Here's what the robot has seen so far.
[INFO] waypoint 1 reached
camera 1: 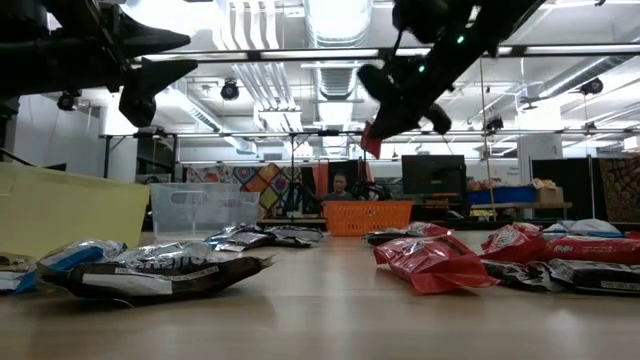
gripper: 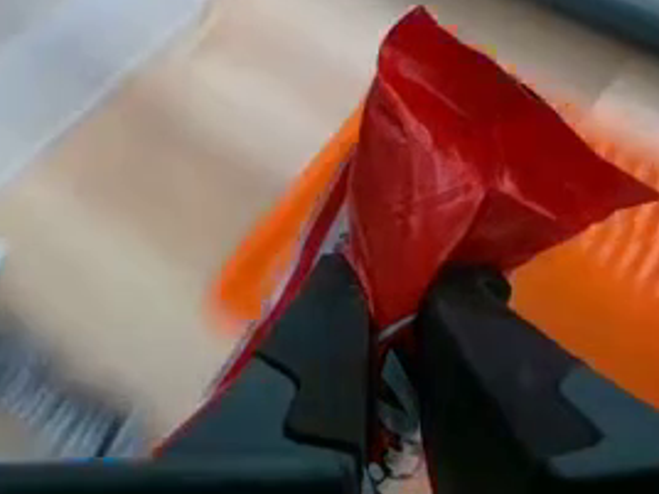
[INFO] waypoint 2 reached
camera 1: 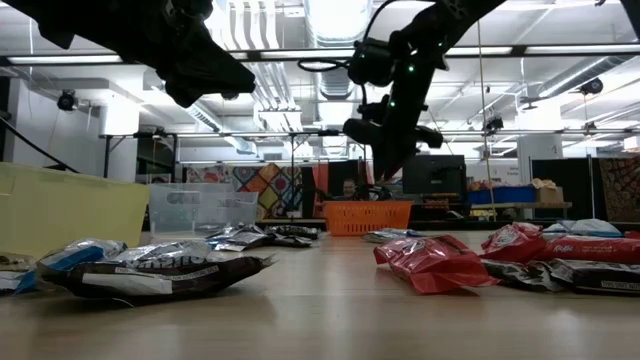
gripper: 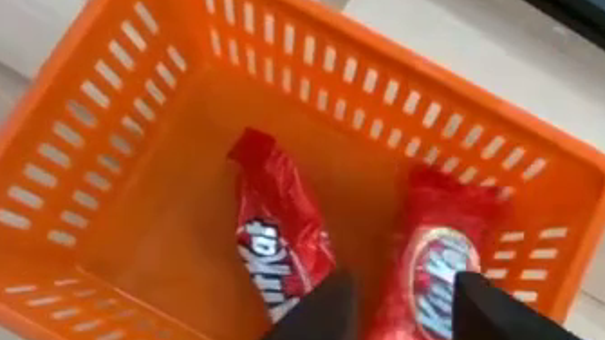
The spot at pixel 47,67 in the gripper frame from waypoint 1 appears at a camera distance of 366 mm.
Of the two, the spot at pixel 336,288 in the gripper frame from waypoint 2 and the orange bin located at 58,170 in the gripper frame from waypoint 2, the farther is the orange bin located at 58,170 in the gripper frame from waypoint 2.
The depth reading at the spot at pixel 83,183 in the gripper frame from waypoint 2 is 192 mm.
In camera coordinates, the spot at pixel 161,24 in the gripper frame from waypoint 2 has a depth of 192 mm.
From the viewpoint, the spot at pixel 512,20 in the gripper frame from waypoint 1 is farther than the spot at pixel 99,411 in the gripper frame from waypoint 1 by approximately 76 mm.
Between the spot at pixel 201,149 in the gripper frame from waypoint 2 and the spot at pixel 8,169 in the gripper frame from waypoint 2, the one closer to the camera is the spot at pixel 8,169 in the gripper frame from waypoint 2.
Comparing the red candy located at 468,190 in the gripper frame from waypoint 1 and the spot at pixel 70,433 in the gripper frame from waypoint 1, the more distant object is the spot at pixel 70,433 in the gripper frame from waypoint 1.
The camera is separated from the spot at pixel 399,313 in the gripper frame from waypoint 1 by 96 mm.
